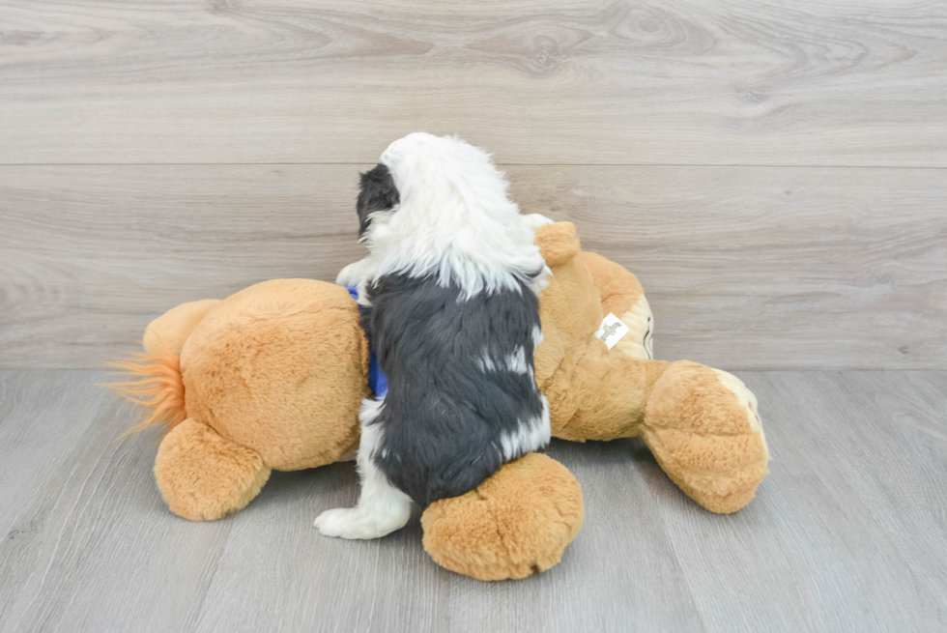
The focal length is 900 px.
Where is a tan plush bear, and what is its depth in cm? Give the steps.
Position in the image: (317, 391)
Endpoints: (119, 387), (761, 430)
Apparent size = √((761 − 119)² + (430 − 387)²) = 643 px
Real size ≈ 45.0 cm
Distance = focal length × real size / apparent size = 900 × 45.0 / 643 = 63.0 cm
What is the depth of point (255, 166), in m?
0.731
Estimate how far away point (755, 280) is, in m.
0.788
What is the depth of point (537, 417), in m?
0.597
